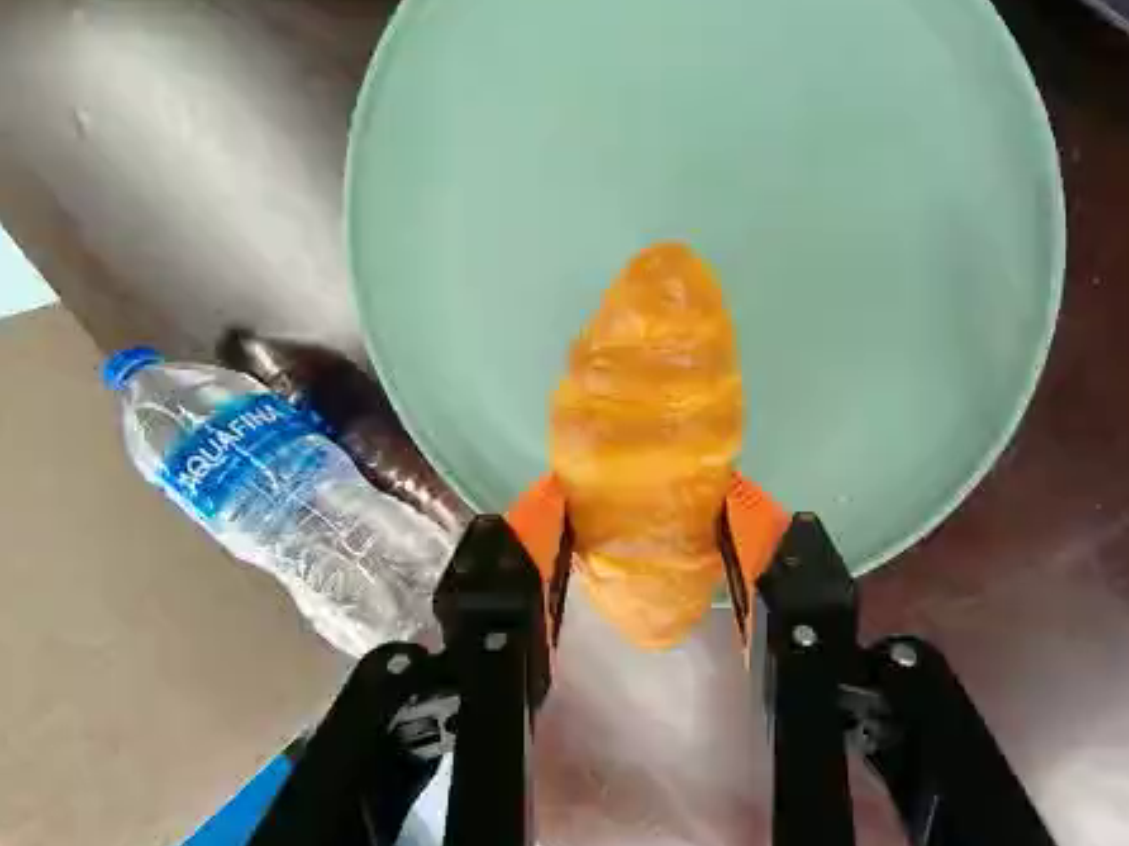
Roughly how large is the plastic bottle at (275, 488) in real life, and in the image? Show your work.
True span ≈ 20.5 cm
Edge pixels: (123, 353), (430, 626)
Apparent span = √((430 − 123)² + (626 − 353)²) = 411 px
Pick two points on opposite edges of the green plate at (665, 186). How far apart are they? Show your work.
True span ≈ 24.6 cm
Edge pixels: (353, 134), (1062, 254)
Apparent span = √((1062 − 353)² + (254 − 134)²) = 719 px
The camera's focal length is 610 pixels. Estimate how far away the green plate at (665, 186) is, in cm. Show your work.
Depth = focal length × true span / apparent span = 610 × 24.6 / 719 = 20.9 cm
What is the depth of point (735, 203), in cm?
20.7
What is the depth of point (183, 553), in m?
0.568
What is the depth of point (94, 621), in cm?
51.2
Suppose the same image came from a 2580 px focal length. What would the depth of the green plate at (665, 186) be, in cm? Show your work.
Depth = focal length × true span / apparent span = 2580 × 24.6 / 719 = 88.3 cm
